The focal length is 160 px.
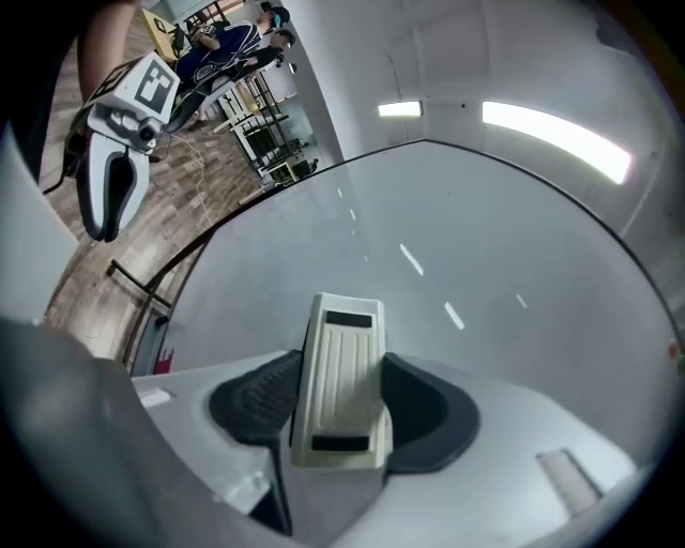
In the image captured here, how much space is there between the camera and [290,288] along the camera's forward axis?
0.196 metres

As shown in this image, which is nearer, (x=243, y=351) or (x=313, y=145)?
(x=243, y=351)

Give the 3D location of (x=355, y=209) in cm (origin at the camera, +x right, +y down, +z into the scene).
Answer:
(2.3, -11.1, 27.3)

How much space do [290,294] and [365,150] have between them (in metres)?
4.735

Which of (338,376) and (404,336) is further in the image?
(404,336)

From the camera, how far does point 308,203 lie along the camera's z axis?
0.353 metres

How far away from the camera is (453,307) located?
0.125 m

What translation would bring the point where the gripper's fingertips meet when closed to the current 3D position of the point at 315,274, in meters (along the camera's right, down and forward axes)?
(-0.028, -0.050, 0.093)

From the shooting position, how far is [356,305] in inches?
4.21

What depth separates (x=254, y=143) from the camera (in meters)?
3.274

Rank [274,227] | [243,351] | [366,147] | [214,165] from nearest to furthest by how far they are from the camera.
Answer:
1. [243,351]
2. [274,227]
3. [214,165]
4. [366,147]

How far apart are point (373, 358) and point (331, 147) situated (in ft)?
16.583

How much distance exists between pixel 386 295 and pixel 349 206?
20.0 centimetres

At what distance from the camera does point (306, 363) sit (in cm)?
8.7

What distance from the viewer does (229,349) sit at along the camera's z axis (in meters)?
0.162

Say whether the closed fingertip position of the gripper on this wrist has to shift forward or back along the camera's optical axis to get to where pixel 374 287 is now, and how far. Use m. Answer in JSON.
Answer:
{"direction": "forward", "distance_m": 0.057}

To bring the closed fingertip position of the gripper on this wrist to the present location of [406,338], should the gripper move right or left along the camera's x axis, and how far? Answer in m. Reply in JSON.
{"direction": "right", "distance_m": 0.059}

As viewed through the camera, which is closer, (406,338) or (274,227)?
(406,338)

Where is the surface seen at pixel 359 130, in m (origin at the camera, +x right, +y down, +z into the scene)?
(0.397, -3.519, 3.233)

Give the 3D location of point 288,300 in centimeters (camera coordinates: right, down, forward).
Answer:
(-6.5, 3.3, 18.6)

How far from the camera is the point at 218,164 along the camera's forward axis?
1.922m

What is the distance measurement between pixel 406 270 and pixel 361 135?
4689 mm

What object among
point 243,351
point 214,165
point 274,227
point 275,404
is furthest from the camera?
point 214,165

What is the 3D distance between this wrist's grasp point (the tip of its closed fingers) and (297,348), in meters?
0.056

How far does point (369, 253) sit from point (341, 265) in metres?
0.038

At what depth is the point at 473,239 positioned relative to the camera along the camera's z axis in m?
0.161

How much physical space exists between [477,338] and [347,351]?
0.106 meters
